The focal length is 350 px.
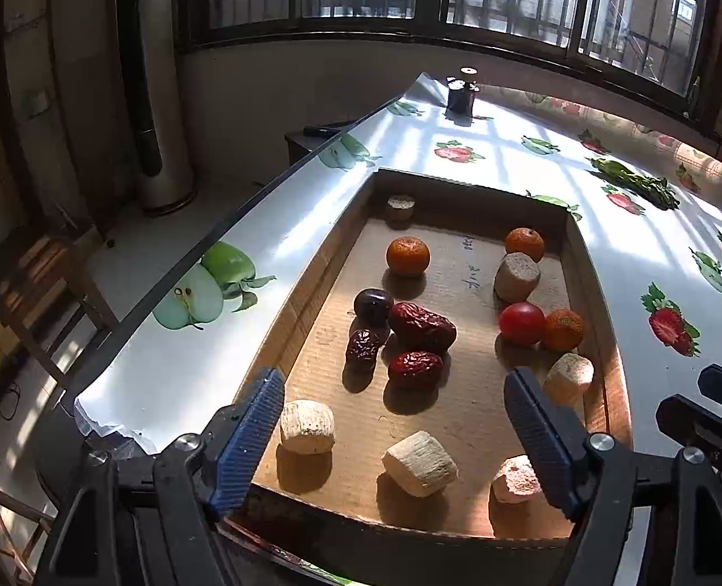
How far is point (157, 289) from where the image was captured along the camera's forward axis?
0.242 m

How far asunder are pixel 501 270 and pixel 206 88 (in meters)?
1.898

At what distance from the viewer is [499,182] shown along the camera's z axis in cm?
40.2

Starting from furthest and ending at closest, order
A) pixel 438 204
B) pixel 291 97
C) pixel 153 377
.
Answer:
1. pixel 291 97
2. pixel 438 204
3. pixel 153 377

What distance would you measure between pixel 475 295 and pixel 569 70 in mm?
1280

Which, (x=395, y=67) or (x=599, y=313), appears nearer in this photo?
(x=599, y=313)

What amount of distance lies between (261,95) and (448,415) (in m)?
1.710

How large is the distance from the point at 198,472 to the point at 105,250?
6.532 feet

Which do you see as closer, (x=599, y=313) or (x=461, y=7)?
(x=599, y=313)

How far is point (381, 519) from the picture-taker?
150 millimetres

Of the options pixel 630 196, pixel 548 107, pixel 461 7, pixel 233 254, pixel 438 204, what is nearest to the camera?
pixel 233 254

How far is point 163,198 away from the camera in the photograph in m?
1.664

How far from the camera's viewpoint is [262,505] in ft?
0.500

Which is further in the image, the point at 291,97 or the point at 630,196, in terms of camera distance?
the point at 291,97

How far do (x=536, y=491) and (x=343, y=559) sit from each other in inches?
3.89

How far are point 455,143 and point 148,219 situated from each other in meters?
1.823

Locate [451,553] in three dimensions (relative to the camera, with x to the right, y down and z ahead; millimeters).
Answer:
(41, 130, 132)

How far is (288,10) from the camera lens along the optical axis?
1.242 m

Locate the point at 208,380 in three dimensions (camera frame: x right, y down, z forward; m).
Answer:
(-0.099, 0.056, 0.204)

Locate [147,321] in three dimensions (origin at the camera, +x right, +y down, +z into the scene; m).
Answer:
(-0.151, 0.022, 0.213)

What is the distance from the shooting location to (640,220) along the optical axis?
0.361 m

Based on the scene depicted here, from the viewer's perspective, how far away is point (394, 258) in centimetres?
26.0

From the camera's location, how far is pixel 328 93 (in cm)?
135.3
